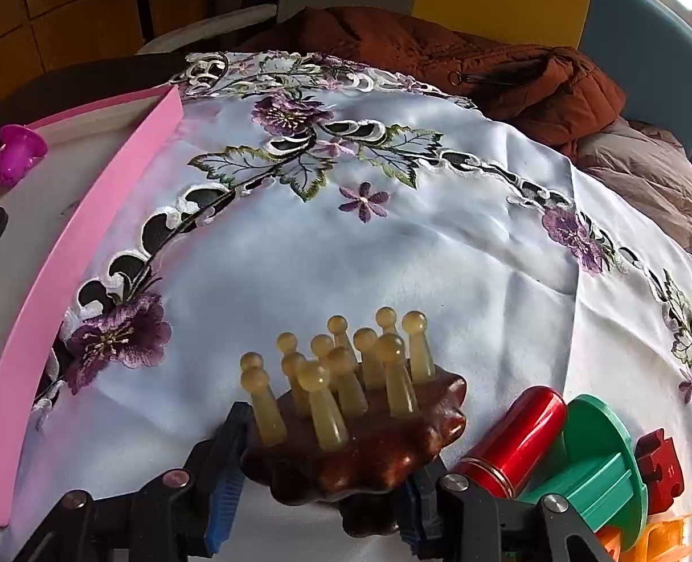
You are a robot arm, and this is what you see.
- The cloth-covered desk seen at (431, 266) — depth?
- 17.1 cm
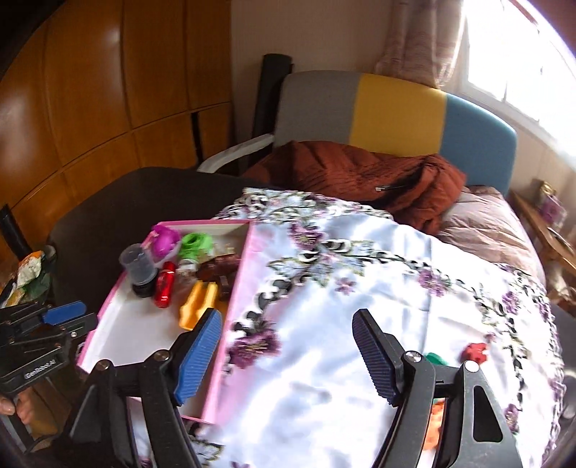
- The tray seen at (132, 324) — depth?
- 23.7 cm
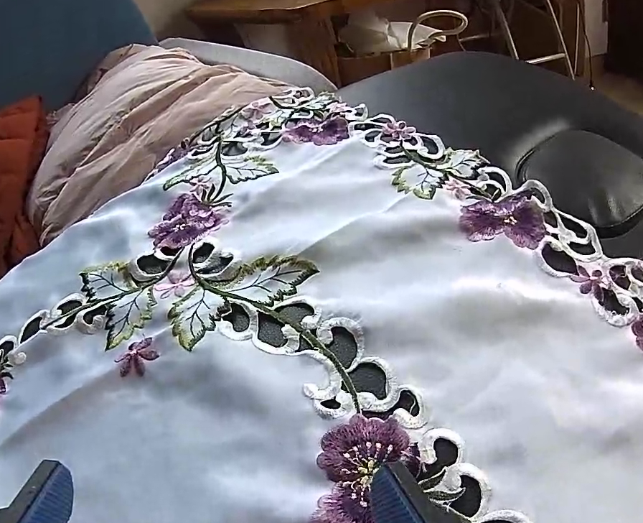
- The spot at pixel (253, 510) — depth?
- 17.1 cm
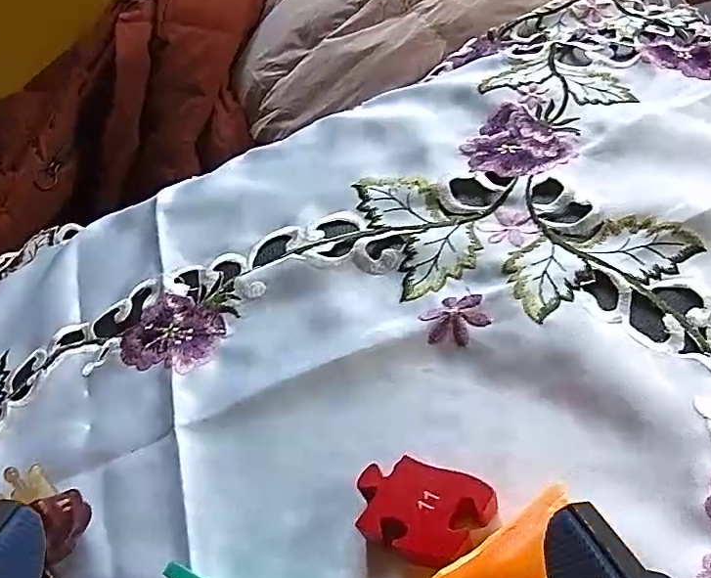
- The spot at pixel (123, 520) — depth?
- 22.9 cm
